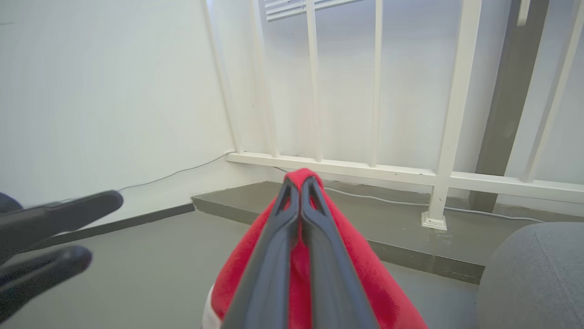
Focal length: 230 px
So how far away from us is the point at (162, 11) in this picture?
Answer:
Roughly 737 millimetres.
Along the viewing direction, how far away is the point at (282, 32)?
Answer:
Looks like 912 millimetres.
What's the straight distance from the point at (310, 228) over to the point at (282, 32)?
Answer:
I get 1010 millimetres.
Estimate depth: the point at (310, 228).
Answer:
Somewhere near 78 millimetres.
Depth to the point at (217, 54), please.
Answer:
821 millimetres from the camera.
